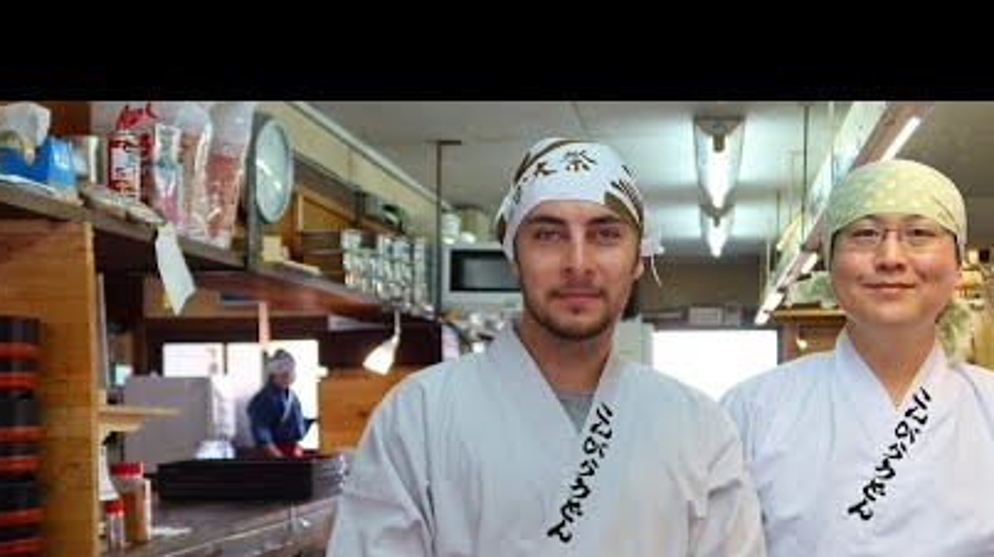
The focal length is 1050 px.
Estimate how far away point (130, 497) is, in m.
2.203
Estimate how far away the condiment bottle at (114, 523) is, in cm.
207.8
